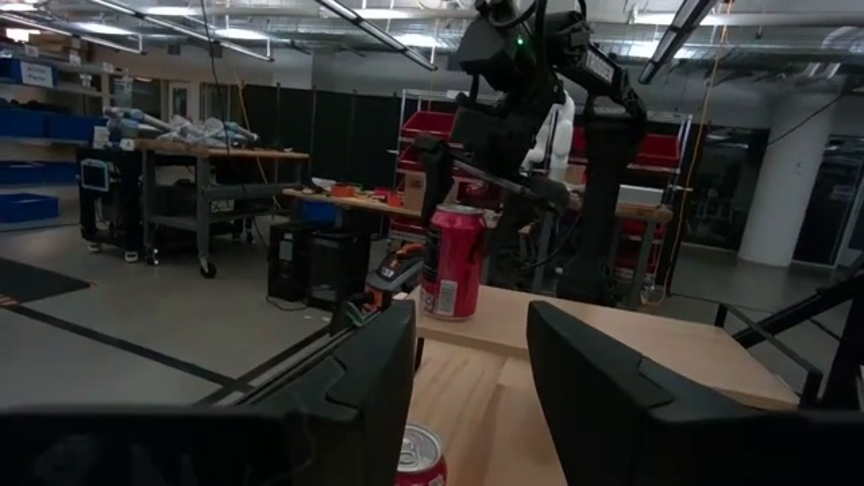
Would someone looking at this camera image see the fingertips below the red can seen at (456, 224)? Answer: yes
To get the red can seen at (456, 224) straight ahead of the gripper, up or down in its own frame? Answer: down
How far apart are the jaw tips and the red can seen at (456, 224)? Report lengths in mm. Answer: 367
